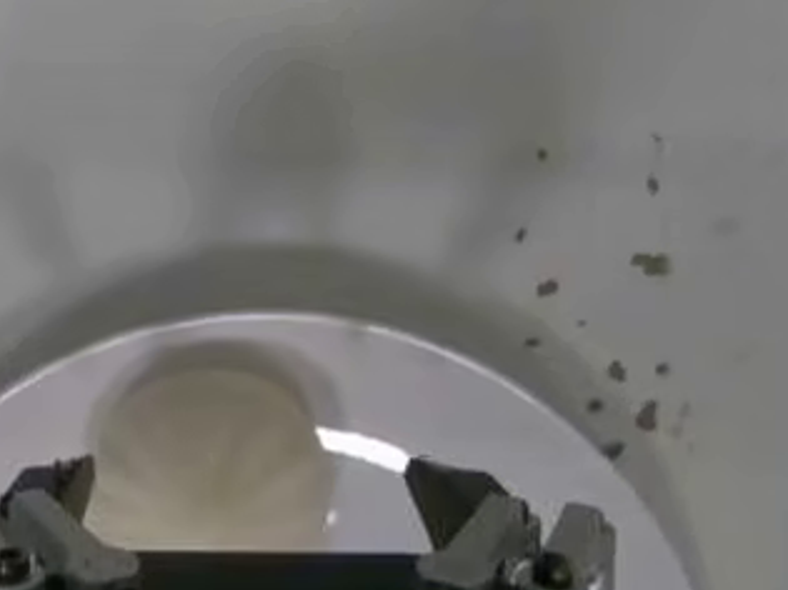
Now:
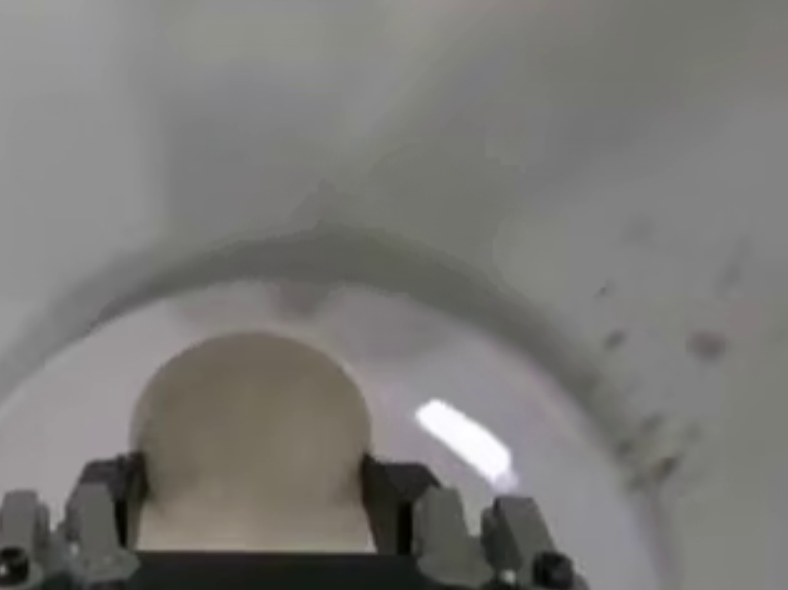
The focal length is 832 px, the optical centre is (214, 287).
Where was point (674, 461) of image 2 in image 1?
[655, 404]
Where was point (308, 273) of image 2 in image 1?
[181, 311]
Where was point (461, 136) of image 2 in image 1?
[311, 108]
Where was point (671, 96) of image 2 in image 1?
[531, 1]
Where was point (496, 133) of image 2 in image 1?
[349, 94]
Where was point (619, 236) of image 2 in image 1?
[519, 172]
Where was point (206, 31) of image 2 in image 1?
out of view
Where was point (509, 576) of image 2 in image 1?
on the gripper
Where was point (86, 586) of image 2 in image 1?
on the gripper
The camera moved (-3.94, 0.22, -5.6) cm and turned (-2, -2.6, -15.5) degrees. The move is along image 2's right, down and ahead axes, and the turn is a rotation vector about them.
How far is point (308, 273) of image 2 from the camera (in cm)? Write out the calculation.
In image 1: (181, 311)
Lens distortion: small
With the camera's turn undone = (181, 311) rotated by (2, 2.6, 15.5) degrees = (217, 278)
Parallax in x = 217 − 308 = -91 px
Pixels from centre = 217 − 214 = 3 px
Depth = (focal length × move right − pixels from centre × move ahead) / parallax = (832 × (-3.94) − 3 × (-5.6)) / (-91) = (-3278.08 − (-16.8)) / (-91) = -3261.28 / (-91) = 35.8 cm
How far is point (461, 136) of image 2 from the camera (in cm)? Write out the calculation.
In image 1: (311, 108)
Lens distortion: small
With the camera's turn undone = (311, 108) rotated by (2, 2.6, 15.5) degrees = (399, 114)
Parallax in x = 399 − 461 = -62 px
Pixels from centre = 399 − 214 = 185 px
Depth = (focal length × move right − pixels from centre × move ahead) / parallax = (832 × (-3.94) − 185 × (-5.6)) / (-62) = (-3278.08 − (-1036)) / (-62) = -2242.08 / (-62) = 36.2 cm
